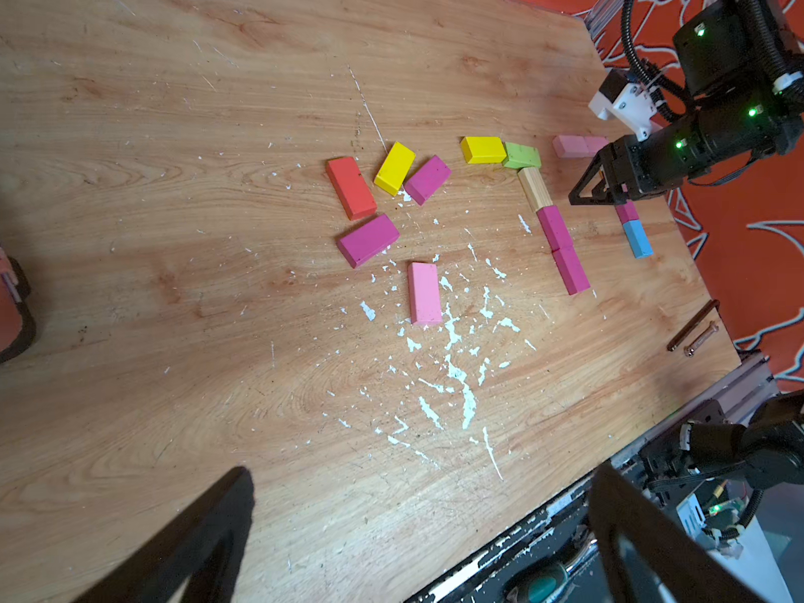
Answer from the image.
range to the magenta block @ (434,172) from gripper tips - 355 millimetres
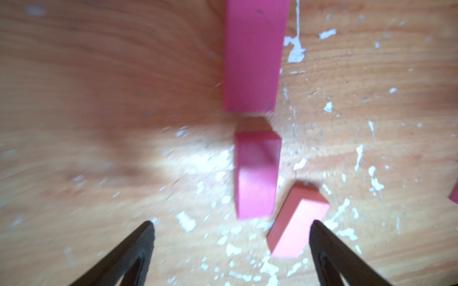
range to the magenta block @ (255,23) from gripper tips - 103 millimetres
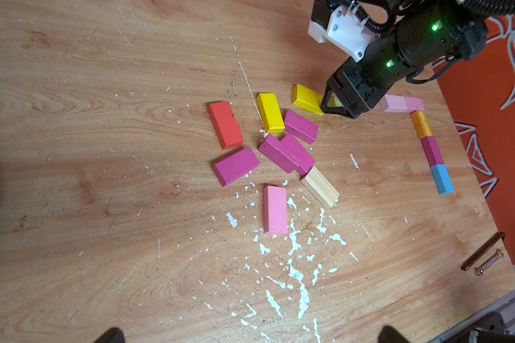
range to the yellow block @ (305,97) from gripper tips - 395 millimetres
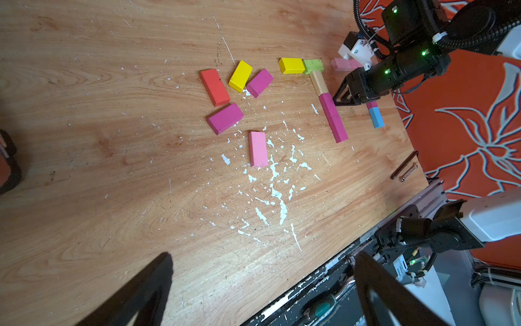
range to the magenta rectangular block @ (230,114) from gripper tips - 265 millimetres
